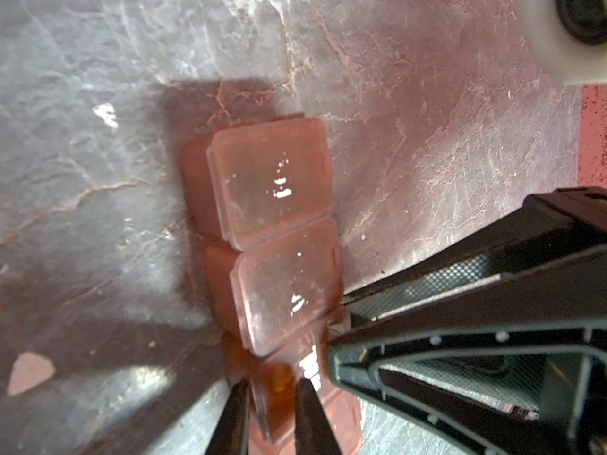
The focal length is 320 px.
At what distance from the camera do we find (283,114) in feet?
0.369

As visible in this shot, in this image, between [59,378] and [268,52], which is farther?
[268,52]

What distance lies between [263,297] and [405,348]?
0.043 m

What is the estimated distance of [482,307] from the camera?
0.287 feet

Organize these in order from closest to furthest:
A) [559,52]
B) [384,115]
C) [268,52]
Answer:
[559,52] < [268,52] < [384,115]

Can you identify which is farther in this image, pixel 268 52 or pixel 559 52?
pixel 268 52

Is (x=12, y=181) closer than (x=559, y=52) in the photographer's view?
Yes

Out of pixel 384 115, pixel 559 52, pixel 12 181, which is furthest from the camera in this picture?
pixel 384 115

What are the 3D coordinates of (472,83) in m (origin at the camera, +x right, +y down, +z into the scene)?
(0.109, -0.089, 0.219)

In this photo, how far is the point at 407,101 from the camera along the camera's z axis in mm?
168

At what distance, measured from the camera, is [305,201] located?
9.2cm

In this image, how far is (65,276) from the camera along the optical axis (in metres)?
0.072

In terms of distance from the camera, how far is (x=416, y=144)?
0.178 meters

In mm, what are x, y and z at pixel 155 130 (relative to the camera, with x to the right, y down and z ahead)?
(-41, -25, 82)

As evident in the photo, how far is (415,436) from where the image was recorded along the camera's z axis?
0.209 m

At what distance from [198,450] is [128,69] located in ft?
0.357

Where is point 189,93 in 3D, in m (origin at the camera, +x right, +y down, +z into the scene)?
(-0.033, -0.036, 0.088)

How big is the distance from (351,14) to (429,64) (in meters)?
0.067

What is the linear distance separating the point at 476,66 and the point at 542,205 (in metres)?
0.142

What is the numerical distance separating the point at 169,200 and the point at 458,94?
19.3cm

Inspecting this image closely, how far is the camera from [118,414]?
84 mm

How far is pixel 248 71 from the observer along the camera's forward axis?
0.332 feet

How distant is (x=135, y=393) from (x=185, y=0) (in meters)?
0.104
